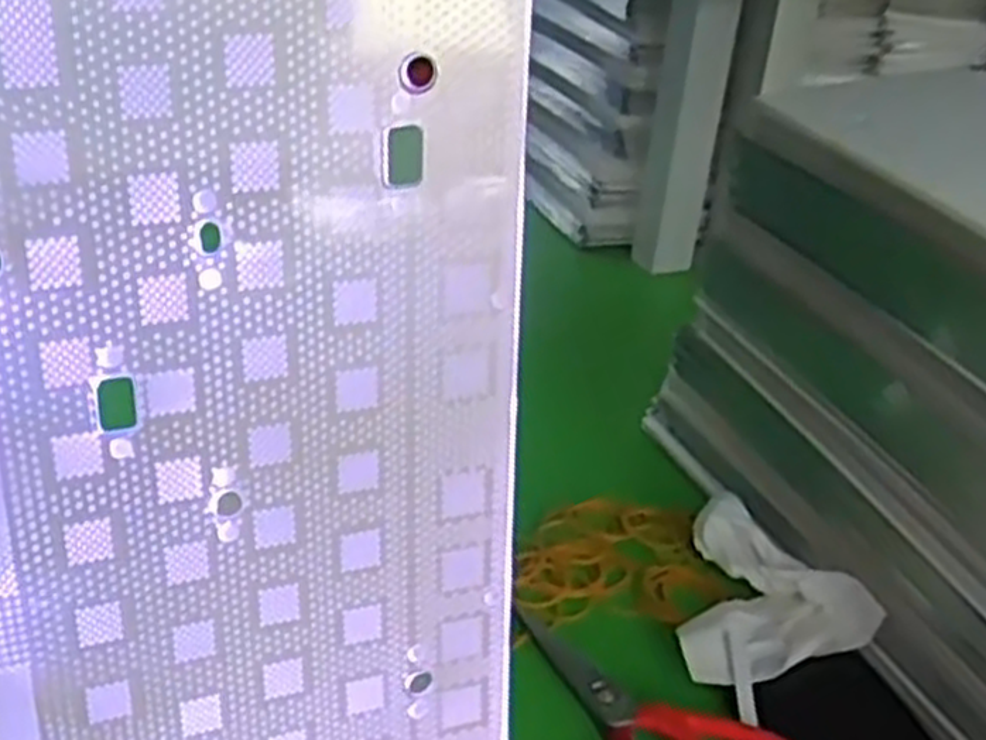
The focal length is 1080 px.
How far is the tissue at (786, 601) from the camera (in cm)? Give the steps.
Endpoints: (680, 625), (881, 625)
Real size: about 10.7 cm
Size in the image = 881 - 680 = 201 px
Distance = focal length * real size / size in the image = 1080 * 10.7 / 201 = 57.5 cm
